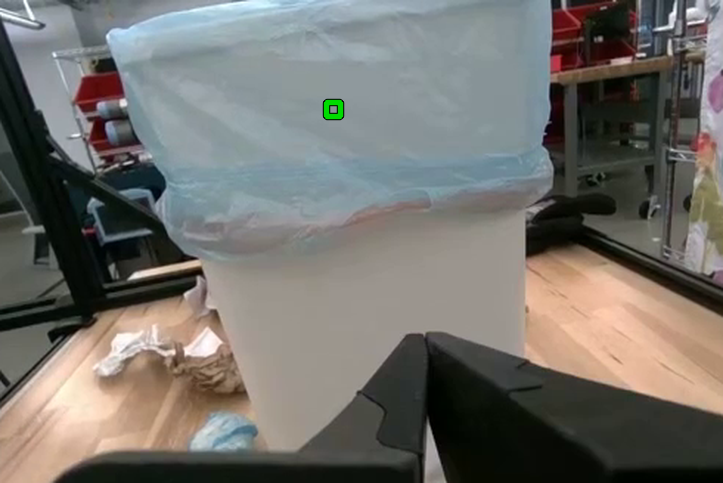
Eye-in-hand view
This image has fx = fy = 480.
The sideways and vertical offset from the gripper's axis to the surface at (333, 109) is 3.1 cm left and 4.8 cm up.
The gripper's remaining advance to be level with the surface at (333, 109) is 12.9 cm.
